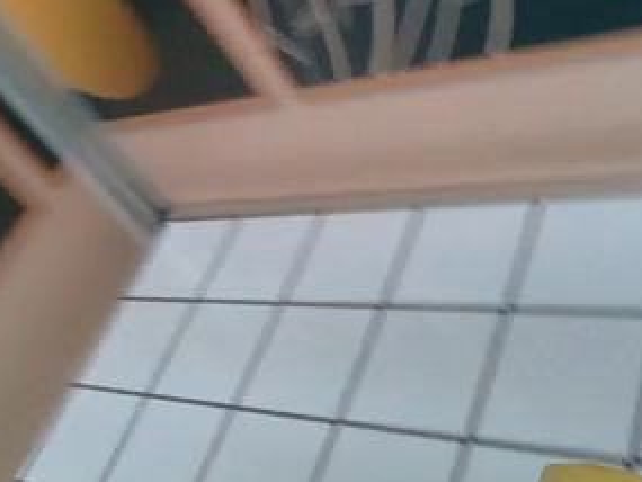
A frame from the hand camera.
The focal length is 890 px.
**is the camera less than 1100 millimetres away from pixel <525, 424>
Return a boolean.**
True

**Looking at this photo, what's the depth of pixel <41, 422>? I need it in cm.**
81.0 centimetres

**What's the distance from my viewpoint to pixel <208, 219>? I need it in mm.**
897 millimetres

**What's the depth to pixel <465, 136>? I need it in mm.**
713 millimetres

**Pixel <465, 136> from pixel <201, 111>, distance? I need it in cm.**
24.7 centimetres

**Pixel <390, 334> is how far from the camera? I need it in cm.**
67.3 centimetres

